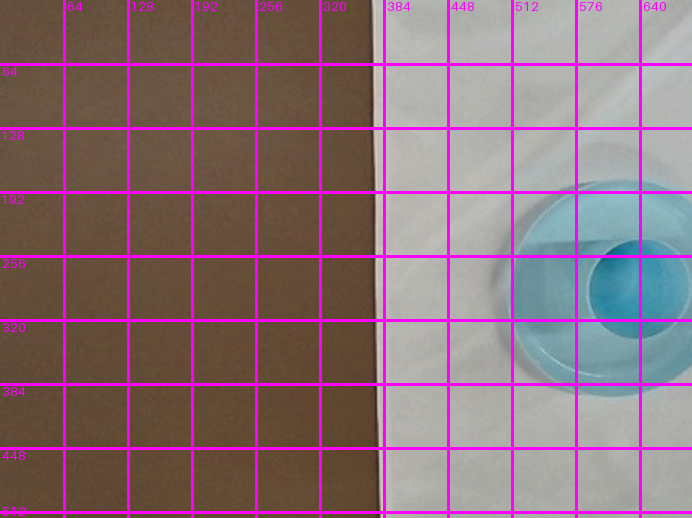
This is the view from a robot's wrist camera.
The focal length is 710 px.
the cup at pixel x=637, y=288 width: 78 mm
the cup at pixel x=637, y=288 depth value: 590 mm
